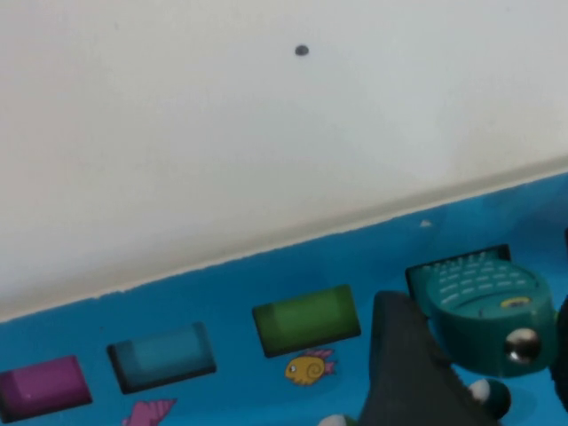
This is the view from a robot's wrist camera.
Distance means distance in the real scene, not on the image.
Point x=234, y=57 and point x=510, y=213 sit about 7.2 cm from each other.
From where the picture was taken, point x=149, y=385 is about 13.4 cm away.
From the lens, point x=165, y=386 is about 13.3 cm away.
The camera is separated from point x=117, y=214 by 12.7 cm.
